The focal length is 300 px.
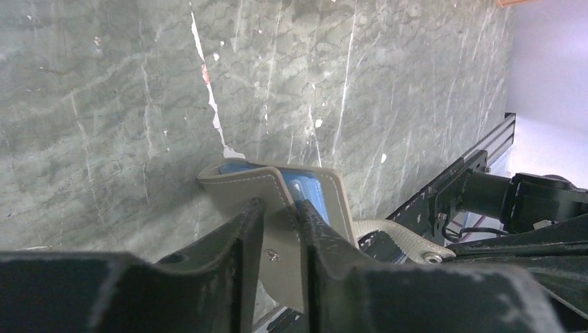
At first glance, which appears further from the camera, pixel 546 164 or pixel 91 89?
pixel 546 164

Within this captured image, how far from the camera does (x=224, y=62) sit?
176 millimetres

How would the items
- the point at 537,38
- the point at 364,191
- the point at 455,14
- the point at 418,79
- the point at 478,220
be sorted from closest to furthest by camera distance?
the point at 364,191 → the point at 418,79 → the point at 455,14 → the point at 478,220 → the point at 537,38

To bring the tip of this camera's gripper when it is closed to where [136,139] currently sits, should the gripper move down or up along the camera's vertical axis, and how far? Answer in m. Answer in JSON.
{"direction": "up", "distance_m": 0.032}

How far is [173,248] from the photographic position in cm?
17.6

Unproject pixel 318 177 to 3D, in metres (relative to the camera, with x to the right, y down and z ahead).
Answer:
(0.013, 0.005, 0.154)

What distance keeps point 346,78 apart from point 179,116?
14.6 centimetres

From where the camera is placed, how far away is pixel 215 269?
6.3 cm

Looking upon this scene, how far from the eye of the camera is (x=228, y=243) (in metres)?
0.088

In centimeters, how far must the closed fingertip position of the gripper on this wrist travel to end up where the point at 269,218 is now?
1.1

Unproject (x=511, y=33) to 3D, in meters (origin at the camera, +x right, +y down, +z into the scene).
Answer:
(0.384, -0.237, 0.520)

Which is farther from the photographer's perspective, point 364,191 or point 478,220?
point 478,220

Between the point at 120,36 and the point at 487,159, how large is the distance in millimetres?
593

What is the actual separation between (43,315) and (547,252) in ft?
0.621

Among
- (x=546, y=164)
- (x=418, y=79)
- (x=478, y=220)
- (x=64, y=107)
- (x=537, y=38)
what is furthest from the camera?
(x=546, y=164)

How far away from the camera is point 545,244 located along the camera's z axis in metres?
0.146

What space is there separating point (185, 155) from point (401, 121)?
0.239 metres

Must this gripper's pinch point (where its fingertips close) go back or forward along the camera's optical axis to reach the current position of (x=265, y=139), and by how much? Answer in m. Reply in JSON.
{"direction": "forward", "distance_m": 0.058}

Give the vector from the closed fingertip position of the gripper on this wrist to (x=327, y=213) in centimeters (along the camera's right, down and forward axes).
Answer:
(2.4, 0.6, 0.9)

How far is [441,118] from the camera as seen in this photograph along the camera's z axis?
1.279 feet

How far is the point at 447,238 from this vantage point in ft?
1.496

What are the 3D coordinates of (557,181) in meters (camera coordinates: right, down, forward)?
(0.325, 0.016, 0.363)

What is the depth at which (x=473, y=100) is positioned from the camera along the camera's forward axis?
45.3cm

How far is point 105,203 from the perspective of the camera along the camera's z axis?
0.487 feet

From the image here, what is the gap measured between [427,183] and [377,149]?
138 mm

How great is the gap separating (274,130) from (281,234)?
0.272 ft
